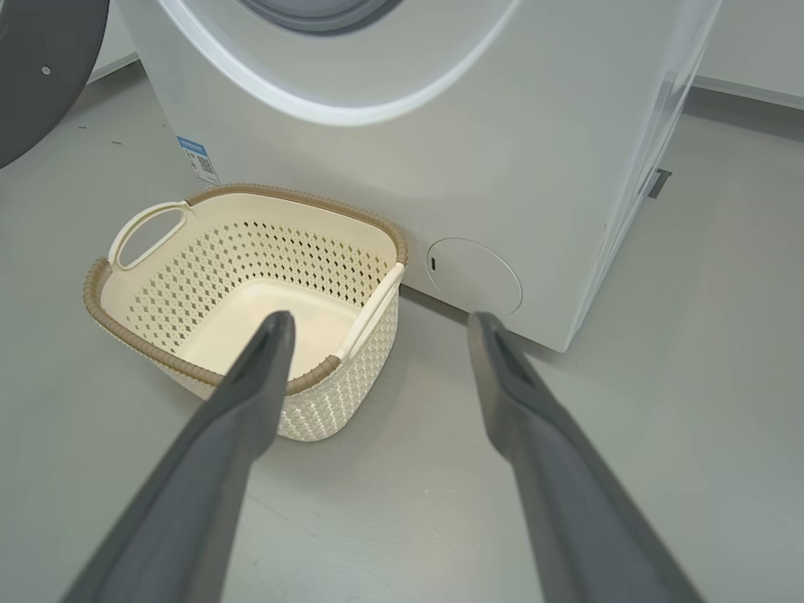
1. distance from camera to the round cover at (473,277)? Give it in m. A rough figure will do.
0.47 m.
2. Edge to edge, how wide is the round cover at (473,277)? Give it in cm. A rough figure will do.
Something like 11 cm.
